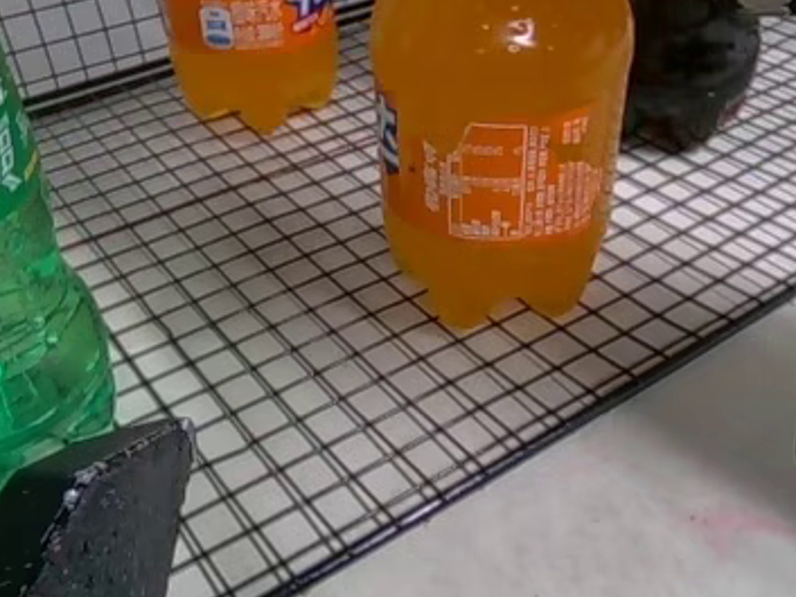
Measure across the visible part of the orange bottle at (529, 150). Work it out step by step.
Physical span ≈ 5.7 cm
Endpoints: (382, 137), (616, 159)
Apparent span = sqrt((616 - 382)^2 + (159 - 137)^2) = 235 px
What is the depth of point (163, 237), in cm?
28.6
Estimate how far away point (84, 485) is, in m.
0.075
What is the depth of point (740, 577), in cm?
18.4
